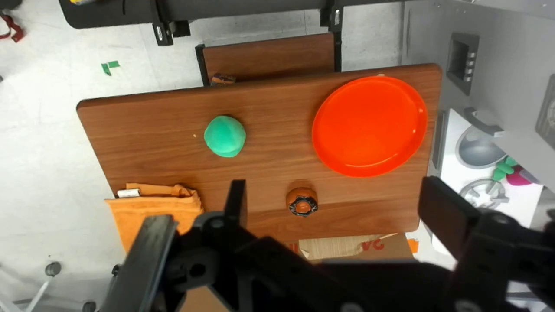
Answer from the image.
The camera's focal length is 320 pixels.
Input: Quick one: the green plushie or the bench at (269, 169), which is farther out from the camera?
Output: The bench.
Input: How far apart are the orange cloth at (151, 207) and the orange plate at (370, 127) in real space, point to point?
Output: 0.428 m.
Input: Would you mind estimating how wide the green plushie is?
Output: 0.066 m.
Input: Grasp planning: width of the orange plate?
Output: 0.187 m.
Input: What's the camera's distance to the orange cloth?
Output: 0.608 m.
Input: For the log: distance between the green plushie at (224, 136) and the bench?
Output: 0.135 m.
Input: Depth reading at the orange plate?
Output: 0.536 m.
